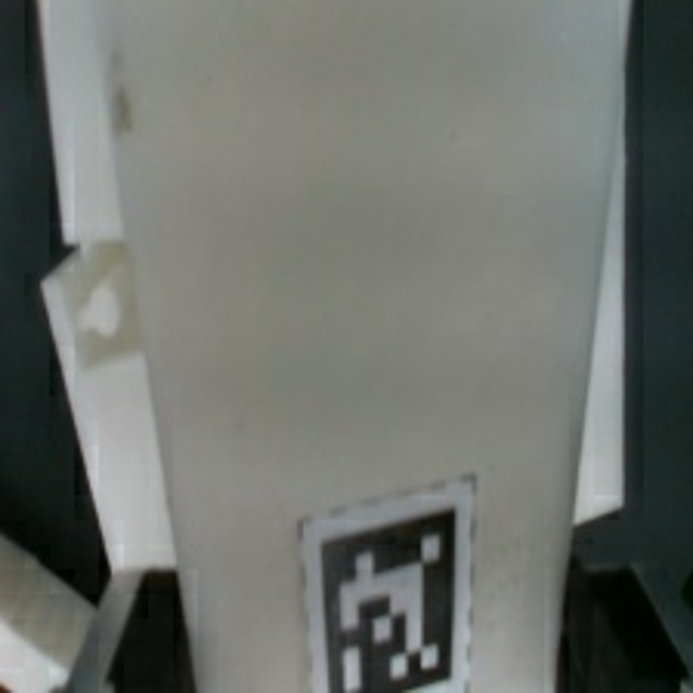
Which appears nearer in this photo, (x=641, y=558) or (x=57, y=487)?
(x=57, y=487)

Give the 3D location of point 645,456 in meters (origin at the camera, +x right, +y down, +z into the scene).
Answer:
(0.164, 0.036, 0.274)

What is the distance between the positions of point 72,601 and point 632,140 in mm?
318

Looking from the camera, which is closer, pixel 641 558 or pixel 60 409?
pixel 60 409

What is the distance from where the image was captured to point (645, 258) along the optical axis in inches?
9.90

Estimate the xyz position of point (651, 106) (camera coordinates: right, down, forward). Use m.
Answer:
(0.144, -0.063, 0.236)

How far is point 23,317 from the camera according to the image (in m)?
0.24

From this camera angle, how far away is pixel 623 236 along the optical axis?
249mm

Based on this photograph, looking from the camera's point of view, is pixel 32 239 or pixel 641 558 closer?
pixel 32 239

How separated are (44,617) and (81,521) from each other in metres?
0.03

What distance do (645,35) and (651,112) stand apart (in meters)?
0.02

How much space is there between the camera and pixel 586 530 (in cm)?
27.3

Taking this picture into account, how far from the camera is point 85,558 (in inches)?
10.50

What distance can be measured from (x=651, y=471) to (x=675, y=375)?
33 mm

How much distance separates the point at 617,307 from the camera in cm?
25.3

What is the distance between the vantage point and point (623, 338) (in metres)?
0.26

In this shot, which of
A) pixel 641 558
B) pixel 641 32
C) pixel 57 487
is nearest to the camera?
pixel 641 32

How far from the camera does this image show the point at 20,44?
217 millimetres

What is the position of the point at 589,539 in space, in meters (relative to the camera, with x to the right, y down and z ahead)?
(0.133, 0.063, 0.275)

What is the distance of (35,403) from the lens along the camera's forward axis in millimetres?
249

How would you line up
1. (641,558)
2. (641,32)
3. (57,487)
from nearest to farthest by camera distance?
(641,32) → (57,487) → (641,558)

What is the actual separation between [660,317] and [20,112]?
1.047ft

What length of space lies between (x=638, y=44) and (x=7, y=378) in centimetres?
32.0
